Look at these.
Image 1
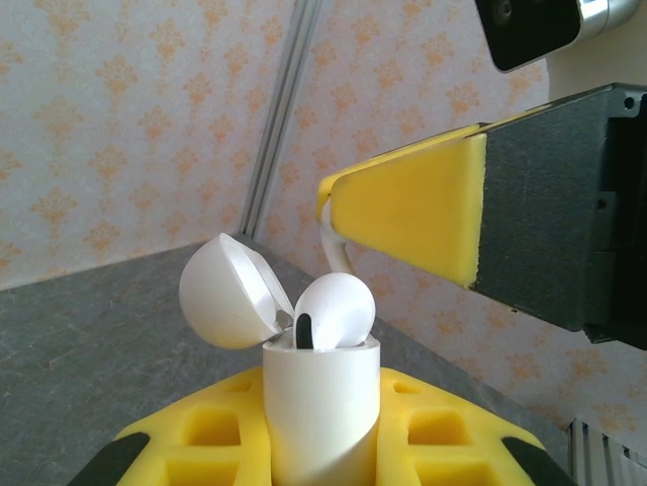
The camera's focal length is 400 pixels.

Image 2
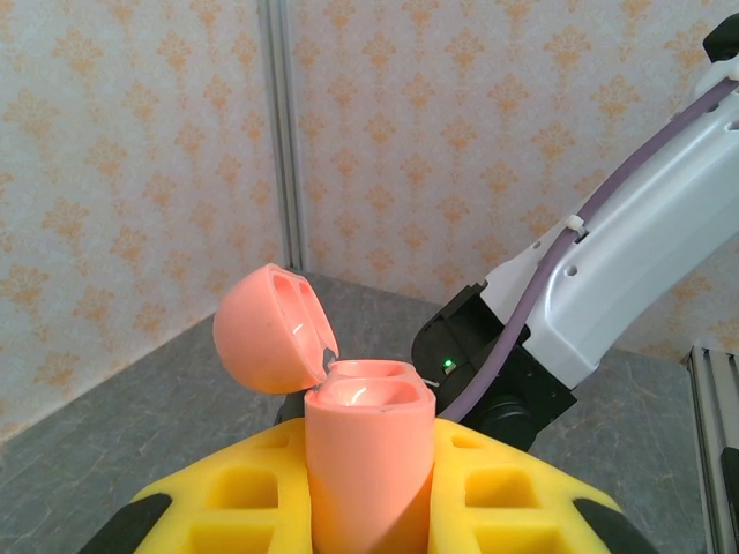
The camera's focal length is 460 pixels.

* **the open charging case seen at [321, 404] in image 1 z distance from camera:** 0.061 m
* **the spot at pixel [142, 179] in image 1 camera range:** 0.650 m
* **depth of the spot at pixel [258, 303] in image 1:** 0.067 m
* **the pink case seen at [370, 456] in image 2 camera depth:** 0.064 m
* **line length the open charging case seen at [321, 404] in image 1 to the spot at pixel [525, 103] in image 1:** 0.679 m
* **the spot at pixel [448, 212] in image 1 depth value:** 0.090 m
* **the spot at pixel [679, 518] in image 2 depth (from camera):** 0.428 m
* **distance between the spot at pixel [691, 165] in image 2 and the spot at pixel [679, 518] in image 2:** 0.387 m
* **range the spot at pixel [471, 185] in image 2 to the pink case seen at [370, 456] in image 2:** 0.725 m
